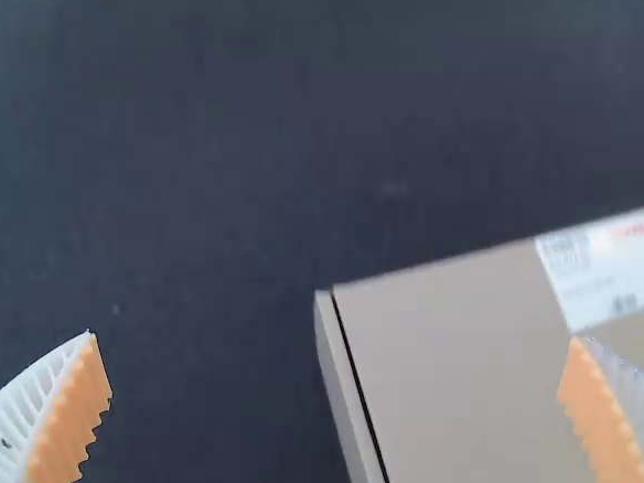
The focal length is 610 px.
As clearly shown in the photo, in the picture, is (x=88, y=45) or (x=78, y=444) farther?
(x=88, y=45)

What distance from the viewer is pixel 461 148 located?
15.00 inches

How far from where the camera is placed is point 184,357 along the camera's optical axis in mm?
320

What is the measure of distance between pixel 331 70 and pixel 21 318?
10.35 inches

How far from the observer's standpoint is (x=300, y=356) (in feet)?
1.058

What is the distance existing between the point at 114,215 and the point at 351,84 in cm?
17.8

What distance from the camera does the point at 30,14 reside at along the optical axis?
43.8 cm

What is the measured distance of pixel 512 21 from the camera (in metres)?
0.436

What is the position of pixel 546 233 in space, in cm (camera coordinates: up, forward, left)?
(0.6, 35.7, -13.9)

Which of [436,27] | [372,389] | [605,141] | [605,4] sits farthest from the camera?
[605,4]

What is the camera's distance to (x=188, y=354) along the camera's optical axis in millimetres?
320

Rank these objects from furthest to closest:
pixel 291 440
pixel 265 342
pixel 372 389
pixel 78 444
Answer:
pixel 265 342 → pixel 291 440 → pixel 372 389 → pixel 78 444

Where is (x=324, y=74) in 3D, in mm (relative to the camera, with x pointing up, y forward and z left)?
(114, 403, -1)

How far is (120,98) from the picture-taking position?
1.291 ft

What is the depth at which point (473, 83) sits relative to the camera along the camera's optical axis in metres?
0.405

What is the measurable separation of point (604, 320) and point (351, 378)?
0.112m

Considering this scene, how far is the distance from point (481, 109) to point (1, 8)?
0.431m

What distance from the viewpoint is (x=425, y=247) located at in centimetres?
35.1

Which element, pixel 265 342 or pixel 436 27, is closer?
pixel 265 342

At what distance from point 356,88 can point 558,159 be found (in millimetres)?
145

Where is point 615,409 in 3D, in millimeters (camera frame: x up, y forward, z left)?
(-31, 96, -54)

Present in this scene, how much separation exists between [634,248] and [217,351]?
222mm

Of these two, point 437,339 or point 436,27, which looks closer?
point 437,339
